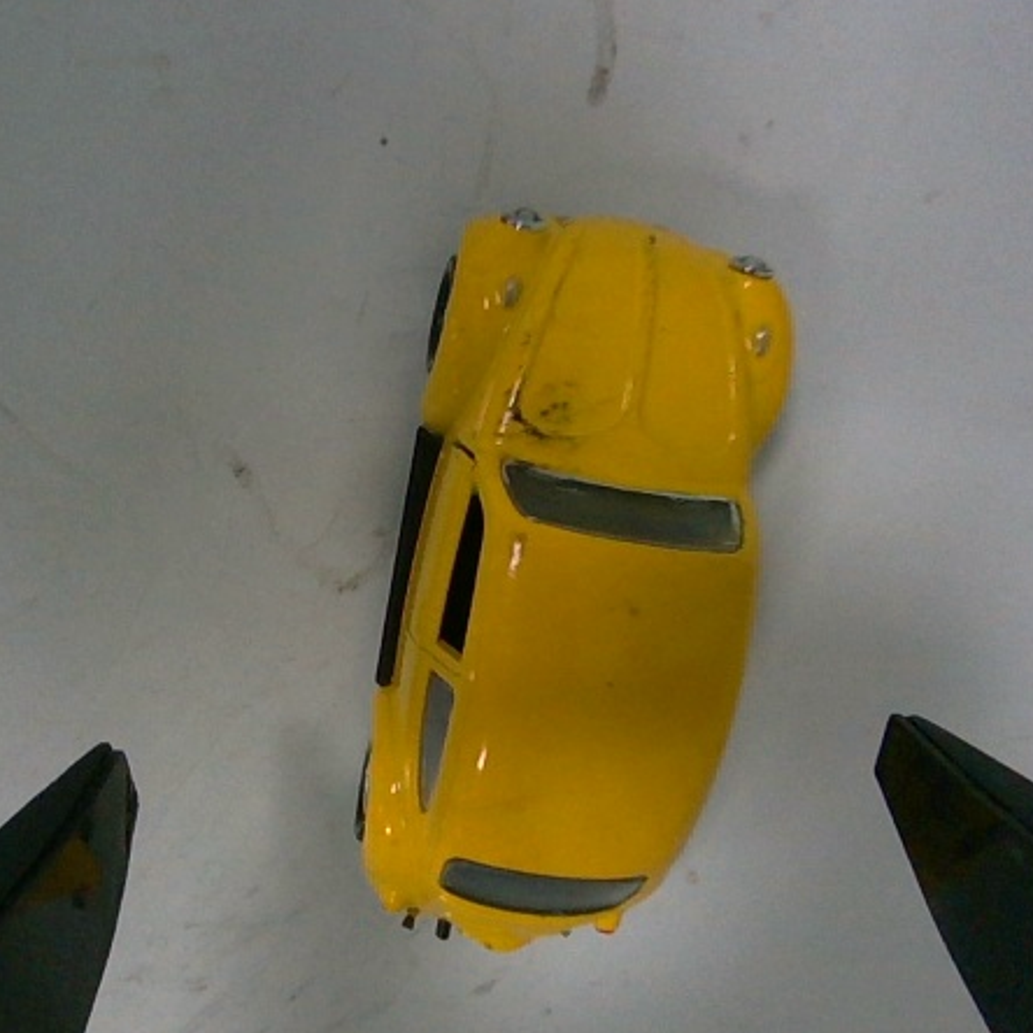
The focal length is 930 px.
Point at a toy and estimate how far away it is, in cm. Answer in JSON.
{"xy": [589, 603], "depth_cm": 9.8}
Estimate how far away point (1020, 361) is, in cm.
14.5
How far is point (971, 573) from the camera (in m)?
0.149
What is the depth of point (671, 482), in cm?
10.4
